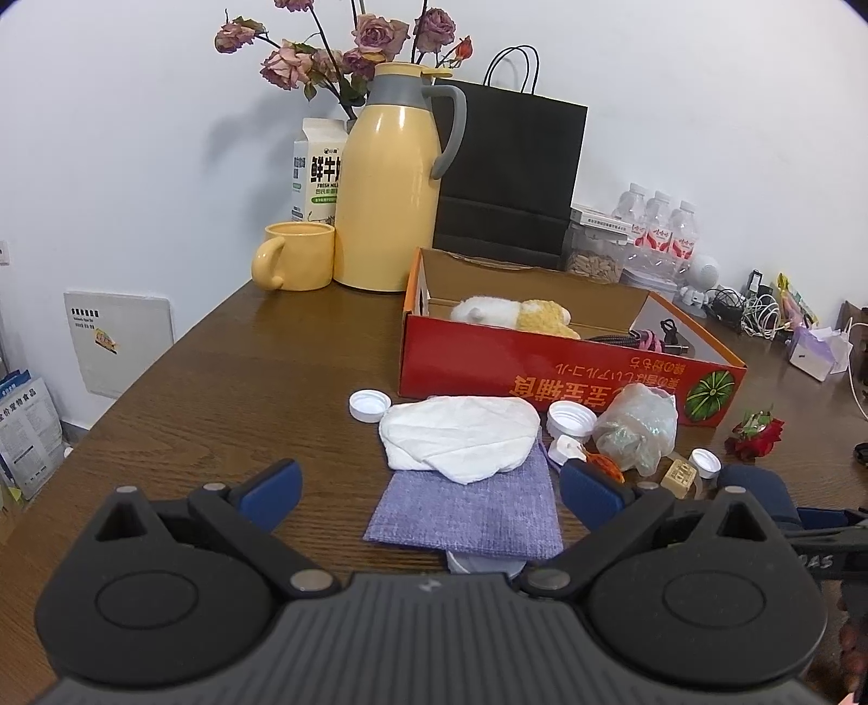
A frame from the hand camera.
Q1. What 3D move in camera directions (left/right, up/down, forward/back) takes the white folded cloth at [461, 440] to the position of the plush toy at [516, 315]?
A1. Right: 6.1 cm / up: 9.4 cm / forward: 12.8 cm.

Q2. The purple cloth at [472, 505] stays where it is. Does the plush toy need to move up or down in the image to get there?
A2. Down.

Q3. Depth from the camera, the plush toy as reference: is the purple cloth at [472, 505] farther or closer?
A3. Closer.

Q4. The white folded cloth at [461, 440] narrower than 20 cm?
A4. Yes.

